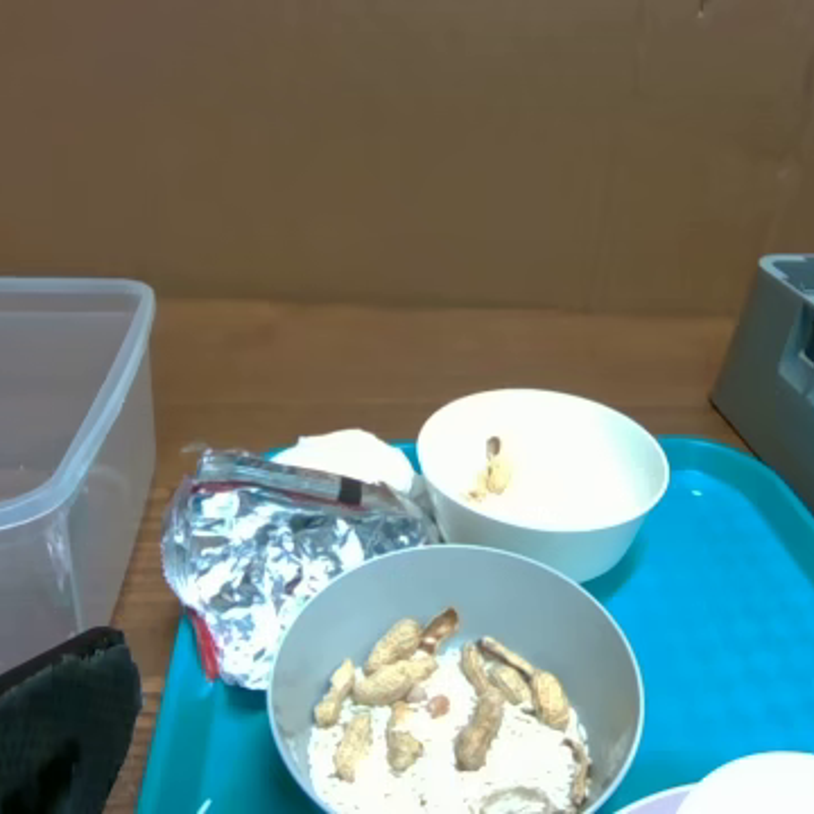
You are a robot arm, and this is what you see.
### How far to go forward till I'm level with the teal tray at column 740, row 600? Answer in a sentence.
Measured along the approach axis, the fingertips are short of the teal tray at column 740, row 600 by 19.9 centimetres.

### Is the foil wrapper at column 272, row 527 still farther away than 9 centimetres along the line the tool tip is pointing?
Yes

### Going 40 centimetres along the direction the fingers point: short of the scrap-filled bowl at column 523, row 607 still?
No

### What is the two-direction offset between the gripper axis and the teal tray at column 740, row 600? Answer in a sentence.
To line the gripper up with the teal tray at column 740, row 600 in its own frame, it should move 11.9 centimetres to the right and 16.0 centimetres down.

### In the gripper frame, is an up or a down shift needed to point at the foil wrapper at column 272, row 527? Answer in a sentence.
To aim directly at the foil wrapper at column 272, row 527, the end effector must shift, in its own frame, down.

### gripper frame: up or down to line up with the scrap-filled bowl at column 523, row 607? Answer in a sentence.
For pointing at the scrap-filled bowl at column 523, row 607, the required vertical shift in the gripper's own frame is down.

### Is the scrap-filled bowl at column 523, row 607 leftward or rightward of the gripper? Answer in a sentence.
The lateral correction needed for the scrap-filled bowl at column 523, row 607 is to the right.

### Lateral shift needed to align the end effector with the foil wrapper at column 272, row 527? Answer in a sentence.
Relative to the jaws, the side-to-side position of the foil wrapper at column 272, row 527 is 8.5 centimetres to the left.

